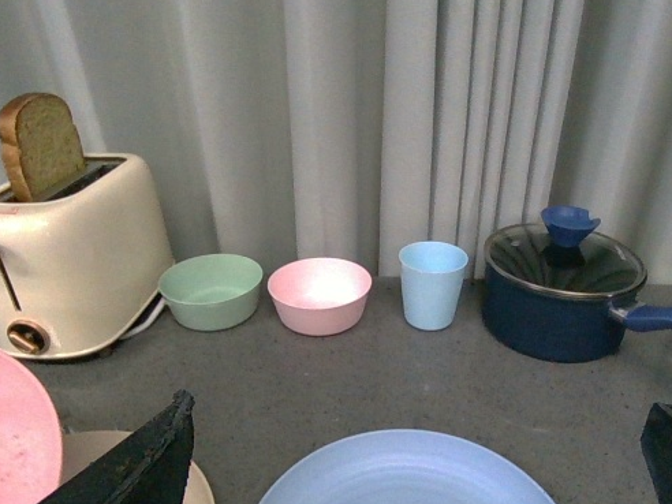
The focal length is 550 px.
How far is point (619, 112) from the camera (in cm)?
60.7
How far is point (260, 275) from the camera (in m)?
0.650
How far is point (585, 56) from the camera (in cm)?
59.7
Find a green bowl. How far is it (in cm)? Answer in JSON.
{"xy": [227, 275], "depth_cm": 67.7}
